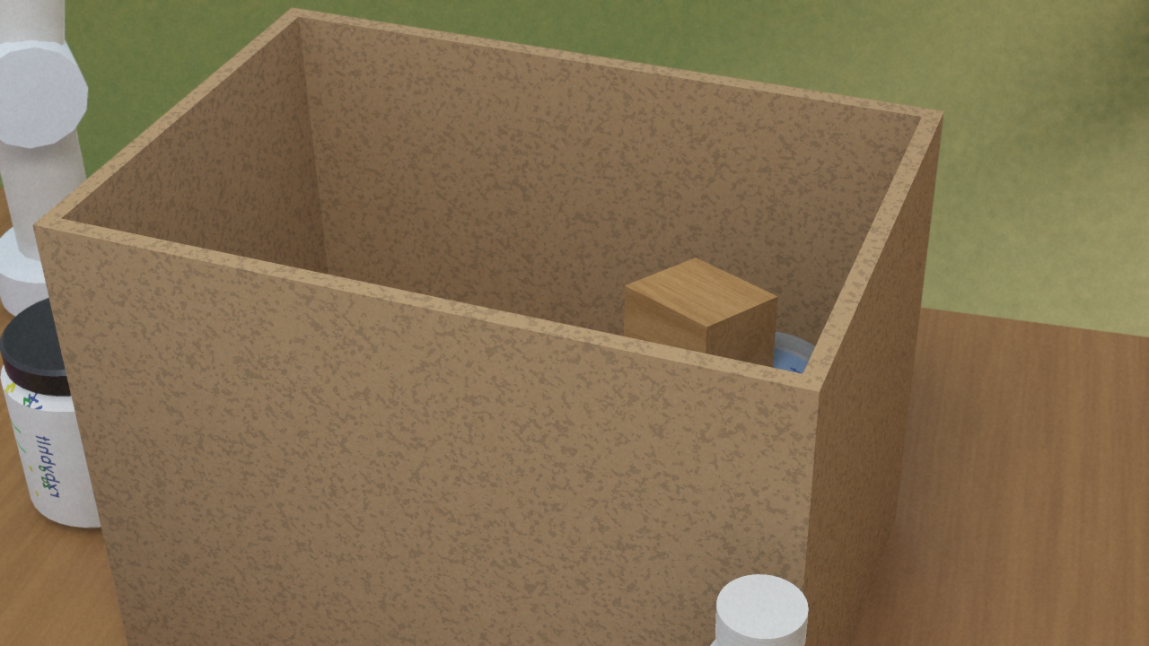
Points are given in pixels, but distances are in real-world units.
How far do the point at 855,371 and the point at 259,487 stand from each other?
23.7 centimetres

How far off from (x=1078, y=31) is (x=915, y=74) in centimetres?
31.6

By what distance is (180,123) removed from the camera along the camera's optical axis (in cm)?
72.0

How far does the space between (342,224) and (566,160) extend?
132mm

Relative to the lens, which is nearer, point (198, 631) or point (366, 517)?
point (366, 517)

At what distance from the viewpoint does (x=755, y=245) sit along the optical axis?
0.773m

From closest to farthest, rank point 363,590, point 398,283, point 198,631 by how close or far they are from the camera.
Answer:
point 363,590, point 198,631, point 398,283

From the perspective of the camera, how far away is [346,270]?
870 millimetres

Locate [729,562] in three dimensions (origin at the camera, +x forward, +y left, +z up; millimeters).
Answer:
(616, -54, -84)

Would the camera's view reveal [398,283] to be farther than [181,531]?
Yes

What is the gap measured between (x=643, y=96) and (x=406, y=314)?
194 millimetres

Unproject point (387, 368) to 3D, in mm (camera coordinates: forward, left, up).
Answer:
(625, 67, -16)

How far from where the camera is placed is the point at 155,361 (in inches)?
26.30

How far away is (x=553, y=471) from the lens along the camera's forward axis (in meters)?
0.623

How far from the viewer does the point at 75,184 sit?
3.143ft

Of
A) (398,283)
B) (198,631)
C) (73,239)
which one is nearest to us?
(73,239)

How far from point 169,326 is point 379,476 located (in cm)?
9.7

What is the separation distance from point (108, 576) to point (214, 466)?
159 mm

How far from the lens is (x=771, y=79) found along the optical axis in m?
2.677

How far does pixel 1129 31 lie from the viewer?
2.792 metres

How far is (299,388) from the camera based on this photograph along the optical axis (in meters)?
0.648

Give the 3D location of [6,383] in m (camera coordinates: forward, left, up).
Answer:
(0.809, 0.262, -0.028)

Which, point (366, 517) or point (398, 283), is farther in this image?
point (398, 283)
